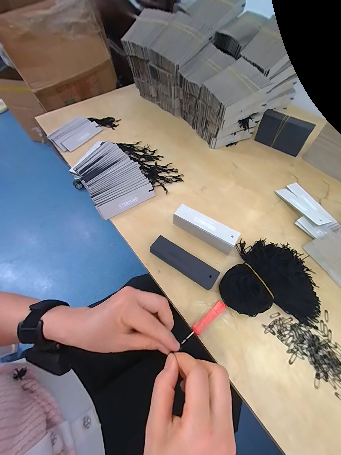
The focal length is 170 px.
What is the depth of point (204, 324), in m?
0.267
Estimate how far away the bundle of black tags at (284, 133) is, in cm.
48.0
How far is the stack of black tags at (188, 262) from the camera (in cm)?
31.1
